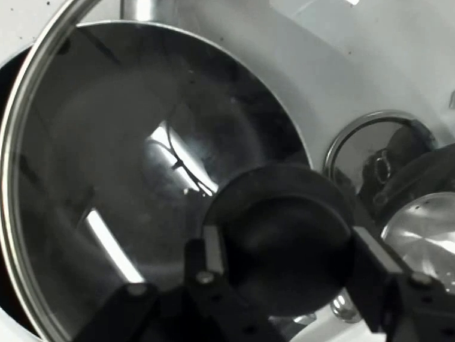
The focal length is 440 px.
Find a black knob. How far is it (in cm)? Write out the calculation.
Position in the image: (290, 252)
Endpoints: (263, 166), (306, 314)
Size in the image = √((306 − 263)² + (314 − 166)²) = 154 px
True size ≈ 5.6 cm
Depth = focal length × true size / size in the image = 440 × 5.6 / 154 = 16.0 cm
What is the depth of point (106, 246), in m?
0.227
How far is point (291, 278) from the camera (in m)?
0.154
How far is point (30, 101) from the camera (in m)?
0.208
